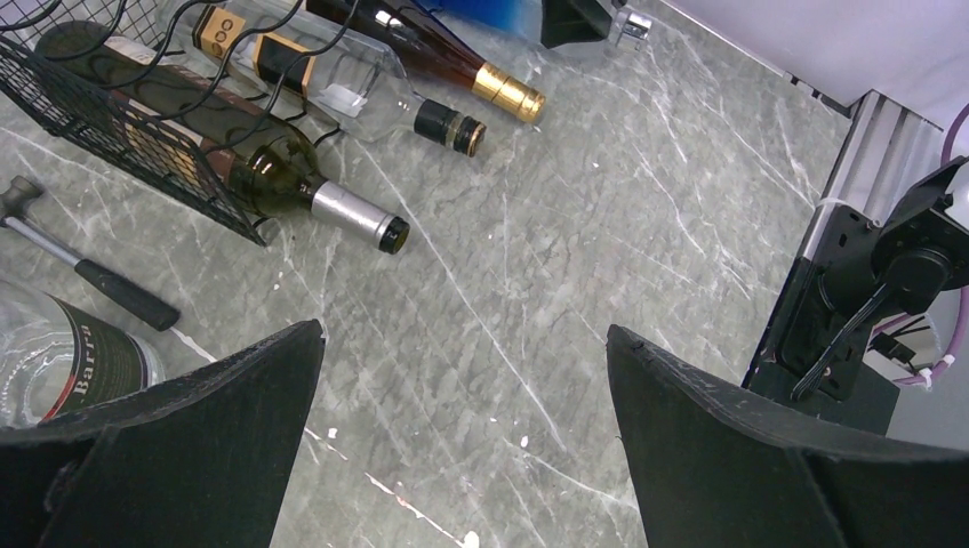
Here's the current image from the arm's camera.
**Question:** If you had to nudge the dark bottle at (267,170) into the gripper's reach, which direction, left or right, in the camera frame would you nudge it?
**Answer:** right

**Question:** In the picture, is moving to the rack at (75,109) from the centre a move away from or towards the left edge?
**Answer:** towards

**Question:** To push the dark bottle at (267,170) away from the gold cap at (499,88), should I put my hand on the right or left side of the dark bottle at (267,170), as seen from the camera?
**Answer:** right

